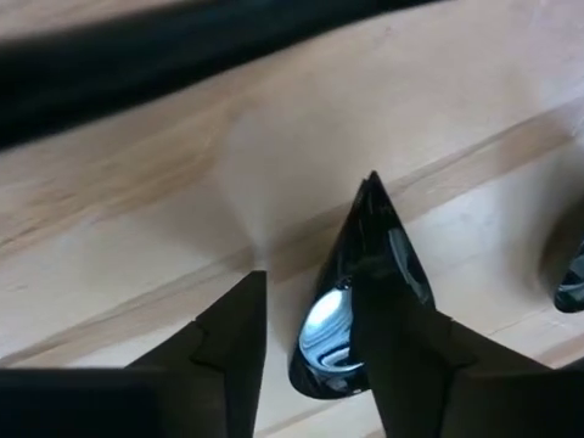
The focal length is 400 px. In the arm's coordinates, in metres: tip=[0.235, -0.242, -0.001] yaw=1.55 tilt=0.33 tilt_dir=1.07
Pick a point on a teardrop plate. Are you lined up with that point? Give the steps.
Teardrop plate: at (329, 329)
Spot straight below the gripper: (313, 291)
Offset right in the picture ~ 0.004 m
Offset up in the picture ~ -0.012 m
Picture right, in the arm's axes = (cos(yaw), sin(yaw)) = (cos(1.55), sin(1.55)) = (0.021, 1.000)
Picture up, in the arm's axes = (-sin(yaw), cos(yaw)) = (-1.000, 0.021)
Move = offset right * picture right + offset up * picture up = 0.004 * (0.021, 1.000) + (-0.012) * (-1.000, 0.021) = (0.012, 0.004) m
New position = tip + move = (0.235, -0.242) + (0.012, 0.004) = (0.247, -0.238) m
Length of the move = sqrt(0.012**2 + 0.004**2) = 0.013 m
Lined up (within 0.02 m)? 0.013 < 0.02, so yes
